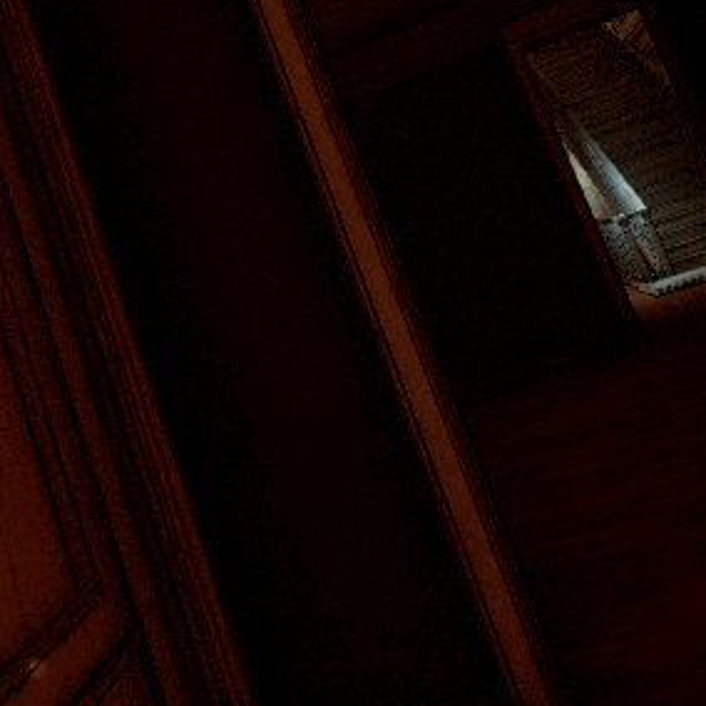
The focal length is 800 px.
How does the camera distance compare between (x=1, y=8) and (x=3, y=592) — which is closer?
(x=3, y=592)

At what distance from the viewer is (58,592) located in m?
1.87

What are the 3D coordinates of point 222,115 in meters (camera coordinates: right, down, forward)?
(-0.49, -0.90, 2.85)

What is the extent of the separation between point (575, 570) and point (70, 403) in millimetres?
2738

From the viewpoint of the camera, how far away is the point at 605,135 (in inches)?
563

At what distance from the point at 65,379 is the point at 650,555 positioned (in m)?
2.88

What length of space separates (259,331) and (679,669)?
1756 mm

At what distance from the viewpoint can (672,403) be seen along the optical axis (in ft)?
20.0

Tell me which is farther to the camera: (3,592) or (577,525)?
(577,525)

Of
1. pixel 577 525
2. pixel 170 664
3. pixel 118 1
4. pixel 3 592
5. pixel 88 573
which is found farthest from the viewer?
pixel 577 525

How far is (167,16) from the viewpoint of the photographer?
2814mm

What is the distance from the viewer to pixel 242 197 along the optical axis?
2892 millimetres

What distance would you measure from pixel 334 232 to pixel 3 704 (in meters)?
1.75

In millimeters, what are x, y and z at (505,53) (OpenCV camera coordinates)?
(1582, -3174, 8241)

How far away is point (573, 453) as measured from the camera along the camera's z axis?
572 centimetres

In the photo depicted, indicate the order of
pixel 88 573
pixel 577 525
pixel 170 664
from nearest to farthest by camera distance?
pixel 88 573, pixel 170 664, pixel 577 525

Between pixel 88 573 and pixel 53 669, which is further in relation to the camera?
pixel 88 573

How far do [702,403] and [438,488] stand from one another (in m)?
3.58

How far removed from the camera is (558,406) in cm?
704

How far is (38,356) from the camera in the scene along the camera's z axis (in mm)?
1980

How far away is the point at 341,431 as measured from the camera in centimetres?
298

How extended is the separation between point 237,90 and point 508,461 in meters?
3.85

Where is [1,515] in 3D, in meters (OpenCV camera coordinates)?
(-0.77, 0.34, 1.73)
